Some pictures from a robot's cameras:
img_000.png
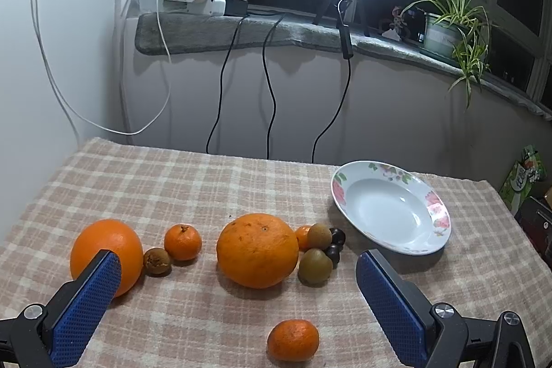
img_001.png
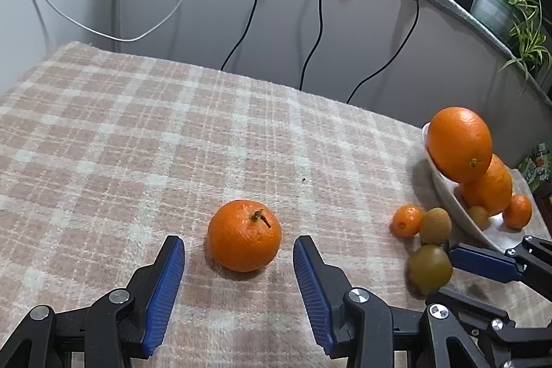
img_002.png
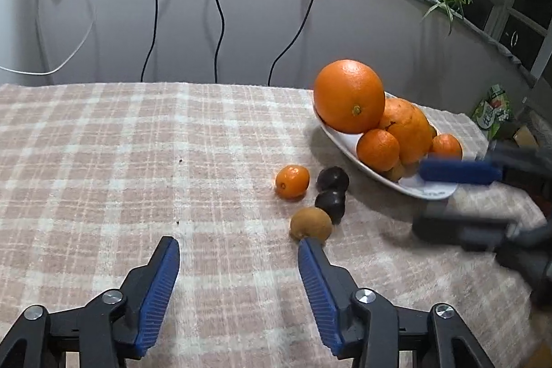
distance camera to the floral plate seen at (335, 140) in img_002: 220 millimeters
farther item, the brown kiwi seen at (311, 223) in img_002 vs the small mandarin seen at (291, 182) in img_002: The small mandarin
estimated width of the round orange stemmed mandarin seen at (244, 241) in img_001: 36 millimeters
